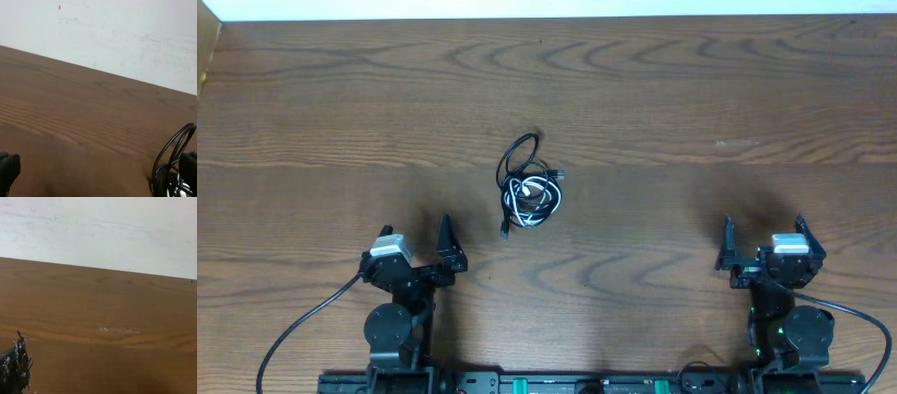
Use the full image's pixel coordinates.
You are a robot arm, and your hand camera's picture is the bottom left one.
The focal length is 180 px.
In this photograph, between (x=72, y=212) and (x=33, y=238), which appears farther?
(x=33, y=238)

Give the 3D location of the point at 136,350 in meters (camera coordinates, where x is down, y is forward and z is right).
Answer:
(0.098, 0.312, 0.068)

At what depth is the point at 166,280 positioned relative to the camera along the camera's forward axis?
58.0 centimetres

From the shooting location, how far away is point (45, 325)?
0.349 metres

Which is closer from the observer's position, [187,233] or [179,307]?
[179,307]

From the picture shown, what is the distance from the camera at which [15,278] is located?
1.632ft

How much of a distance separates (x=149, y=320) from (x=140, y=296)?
9.9 centimetres

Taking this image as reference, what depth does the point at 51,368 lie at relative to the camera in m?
0.272

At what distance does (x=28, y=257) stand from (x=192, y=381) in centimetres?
56.9

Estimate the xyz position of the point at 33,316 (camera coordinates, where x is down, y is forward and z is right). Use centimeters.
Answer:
(4.2, 37.2, -13.1)

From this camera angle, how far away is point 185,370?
0.920 ft

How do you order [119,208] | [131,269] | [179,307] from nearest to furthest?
1. [179,307]
2. [119,208]
3. [131,269]

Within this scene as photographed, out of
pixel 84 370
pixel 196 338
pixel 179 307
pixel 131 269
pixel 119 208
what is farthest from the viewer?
pixel 131 269

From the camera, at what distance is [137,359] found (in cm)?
29.6

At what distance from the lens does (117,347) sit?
314mm

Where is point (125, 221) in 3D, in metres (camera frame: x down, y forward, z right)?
(-0.224, 0.529, 0.083)

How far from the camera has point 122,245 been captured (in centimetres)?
56.7

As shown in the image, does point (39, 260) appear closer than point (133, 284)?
No

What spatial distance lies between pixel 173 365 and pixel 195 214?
1.492 feet

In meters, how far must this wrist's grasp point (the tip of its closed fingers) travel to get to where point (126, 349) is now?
0.230

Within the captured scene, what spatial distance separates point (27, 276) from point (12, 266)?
8.4cm

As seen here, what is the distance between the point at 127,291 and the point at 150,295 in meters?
0.067

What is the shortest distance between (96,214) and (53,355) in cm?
41.3

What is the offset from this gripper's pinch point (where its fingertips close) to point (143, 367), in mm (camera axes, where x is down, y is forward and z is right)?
(82, 188, 66)

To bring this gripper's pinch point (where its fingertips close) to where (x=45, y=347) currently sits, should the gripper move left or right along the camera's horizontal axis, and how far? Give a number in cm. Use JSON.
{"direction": "left", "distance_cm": 9.6}

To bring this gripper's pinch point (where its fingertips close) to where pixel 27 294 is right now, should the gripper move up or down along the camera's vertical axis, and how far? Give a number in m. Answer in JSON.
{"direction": "up", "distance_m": 0.036}

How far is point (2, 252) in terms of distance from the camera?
600mm
